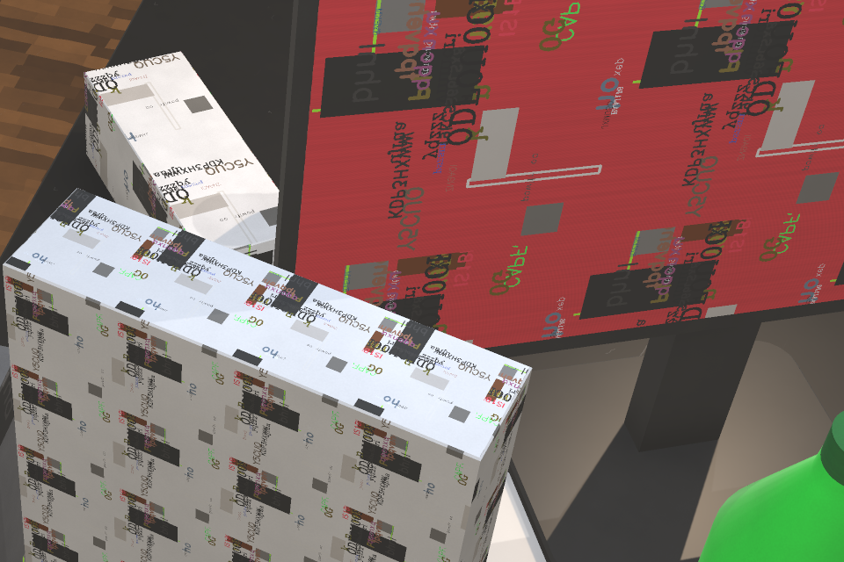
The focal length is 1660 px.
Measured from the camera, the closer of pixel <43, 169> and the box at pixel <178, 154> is the box at pixel <178, 154>.
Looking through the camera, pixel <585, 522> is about 98.4 centimeters away.
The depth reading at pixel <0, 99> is 264.0 centimeters.
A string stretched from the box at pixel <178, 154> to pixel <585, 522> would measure 35.6 centimeters.
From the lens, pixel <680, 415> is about 101.5 centimeters away.
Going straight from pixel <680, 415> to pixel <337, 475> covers 42.0 centimeters.
